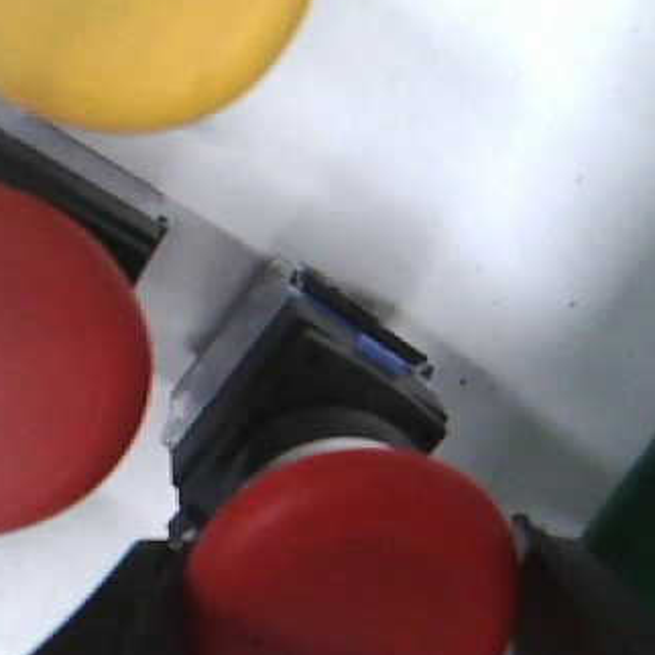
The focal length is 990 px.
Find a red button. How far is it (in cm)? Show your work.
Position in the image: (352, 580)
Edge pixels: (188, 599), (515, 599)
Size in pixels = 515 - 188 = 327 px
Physical size ~ 3.8 cm
Depth = focal length * physical size / size in pixels = 990 * 3.8 / 327 = 11.5 cm
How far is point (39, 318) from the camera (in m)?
0.097
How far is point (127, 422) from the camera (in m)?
0.104
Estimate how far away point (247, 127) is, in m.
0.167
